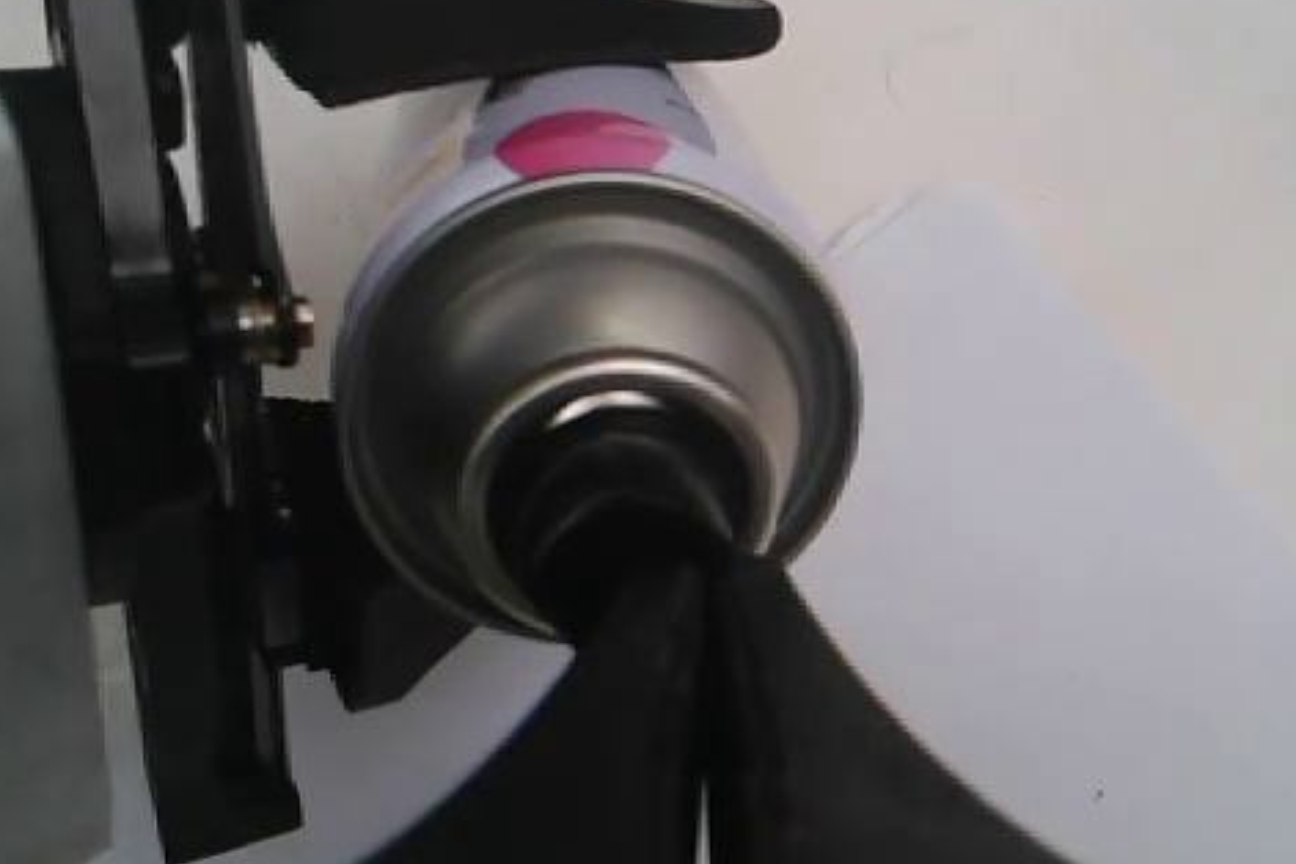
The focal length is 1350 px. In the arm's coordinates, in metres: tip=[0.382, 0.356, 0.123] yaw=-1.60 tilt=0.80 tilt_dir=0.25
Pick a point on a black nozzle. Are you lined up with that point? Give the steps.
Black nozzle: at (590, 482)
Going straight down, the gripper lands at: (889, 835)
Offset right in the picture: about -0.013 m
Offset up in the picture: about 0.024 m
Picture right, in the arm's axes = (cos(yaw), sin(yaw)) = (cos(-1.60), sin(-1.60)) = (-0.029, -1.000)
Picture up, in the arm's axes = (-sin(yaw), cos(yaw)) = (1.000, -0.029)
Move = offset right * picture right + offset up * picture up = -0.013 * (-0.029, -1.000) + 0.024 * (1.000, -0.029) = (0.024, 0.012) m
Target = tip + move = (0.382, 0.356) + (0.024, 0.012) = (0.406, 0.368) m
Distance to move = sqrt(0.024^2 + 0.012^2) = 0.027 m
Lined up (within 0.02 m)? 0.027 >= 0.02, so no
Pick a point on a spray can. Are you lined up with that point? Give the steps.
Spray can: at (606, 345)
Going straight down, the gripper lands at: (889, 835)
Offset right in the picture: about -0.012 m
Offset up in the picture: about 0.040 m
Picture right, in the arm's axes = (cos(yaw), sin(yaw)) = (cos(-1.60), sin(-1.60)) = (-0.029, -1.000)
Picture up, in the arm's axes = (-sin(yaw), cos(yaw)) = (1.000, -0.029)
Move = offset right * picture right + offset up * picture up = -0.012 * (-0.029, -1.000) + 0.040 * (1.000, -0.029) = (0.040, 0.011) m
Target = tip + move = (0.382, 0.356) + (0.040, 0.011) = (0.422, 0.367) m
Distance to move = sqrt(0.040^2 + 0.011^2) = 0.041 m
Lined up (within 0.02 m)? 0.041 >= 0.02, so no
